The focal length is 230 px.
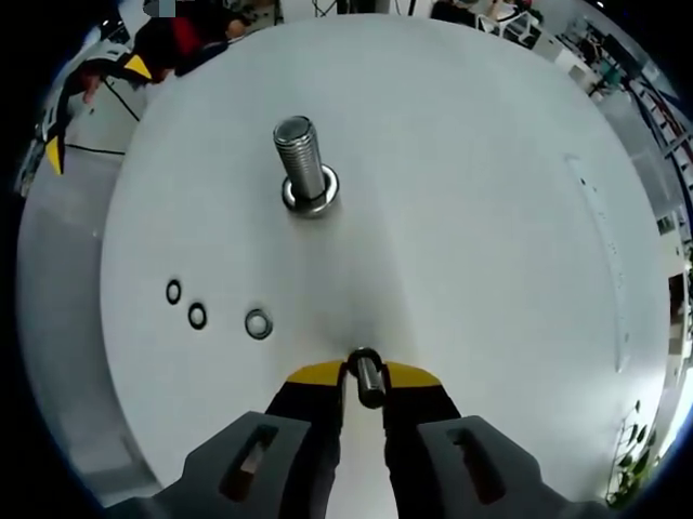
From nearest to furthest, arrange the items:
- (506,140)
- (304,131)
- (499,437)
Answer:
(499,437), (304,131), (506,140)

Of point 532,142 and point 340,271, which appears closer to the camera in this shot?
point 340,271

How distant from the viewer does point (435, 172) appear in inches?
6.19

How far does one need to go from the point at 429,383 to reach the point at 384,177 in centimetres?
13.3

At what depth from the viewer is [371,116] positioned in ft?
0.56

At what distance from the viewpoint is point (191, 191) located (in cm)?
15.3

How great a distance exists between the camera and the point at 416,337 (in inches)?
5.19

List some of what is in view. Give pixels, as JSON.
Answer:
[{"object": "small bolt", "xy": [369, 380]}]

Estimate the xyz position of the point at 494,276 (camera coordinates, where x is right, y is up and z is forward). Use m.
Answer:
(0.099, -0.008, 0.141)

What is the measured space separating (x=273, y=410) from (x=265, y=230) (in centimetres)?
11.4

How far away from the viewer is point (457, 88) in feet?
0.61

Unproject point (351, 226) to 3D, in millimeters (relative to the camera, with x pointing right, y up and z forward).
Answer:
(-2, 25, 146)

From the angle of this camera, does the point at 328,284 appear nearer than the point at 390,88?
Yes

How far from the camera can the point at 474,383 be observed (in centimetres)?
12.5

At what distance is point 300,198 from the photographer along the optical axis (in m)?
0.13

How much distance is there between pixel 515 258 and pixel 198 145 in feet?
0.98

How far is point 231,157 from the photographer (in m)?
0.16

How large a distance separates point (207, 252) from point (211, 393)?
102 mm
